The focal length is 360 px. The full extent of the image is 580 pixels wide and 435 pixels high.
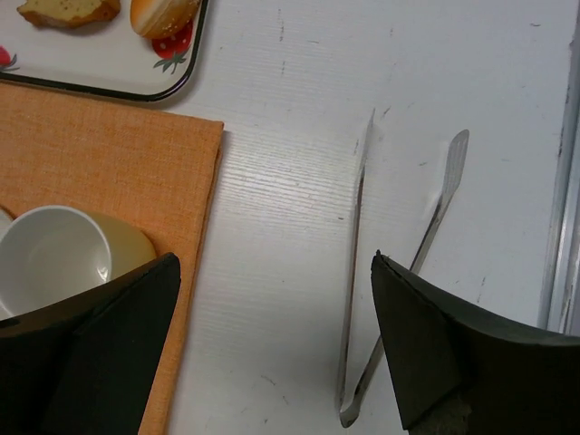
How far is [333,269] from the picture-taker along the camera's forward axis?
0.326 metres

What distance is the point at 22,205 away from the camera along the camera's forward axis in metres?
0.332

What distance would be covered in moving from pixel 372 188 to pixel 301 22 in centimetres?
17.7

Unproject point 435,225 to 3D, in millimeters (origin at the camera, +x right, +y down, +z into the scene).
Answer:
(134, 2, 327)

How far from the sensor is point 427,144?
1.094 ft

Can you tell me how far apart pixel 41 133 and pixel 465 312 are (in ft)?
1.264

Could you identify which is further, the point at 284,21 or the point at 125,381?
the point at 284,21

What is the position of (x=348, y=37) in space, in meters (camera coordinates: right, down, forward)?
(0.056, -0.180, 0.342)

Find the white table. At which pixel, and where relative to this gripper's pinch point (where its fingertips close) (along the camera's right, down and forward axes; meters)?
[290,136], offset (0.006, -0.099, 0.188)

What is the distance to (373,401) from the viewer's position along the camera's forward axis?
31.9 cm

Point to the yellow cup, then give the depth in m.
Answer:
[55,258], 0.258 m

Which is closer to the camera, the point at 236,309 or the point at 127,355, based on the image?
the point at 127,355

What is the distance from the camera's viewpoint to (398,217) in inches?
12.94

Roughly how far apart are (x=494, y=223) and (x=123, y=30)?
40.1 centimetres

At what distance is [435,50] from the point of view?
33.9 centimetres

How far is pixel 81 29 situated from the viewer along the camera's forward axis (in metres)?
0.346

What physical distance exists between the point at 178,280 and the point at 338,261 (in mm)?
200

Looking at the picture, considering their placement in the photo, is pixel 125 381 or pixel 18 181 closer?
pixel 125 381

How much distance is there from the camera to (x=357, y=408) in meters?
0.318
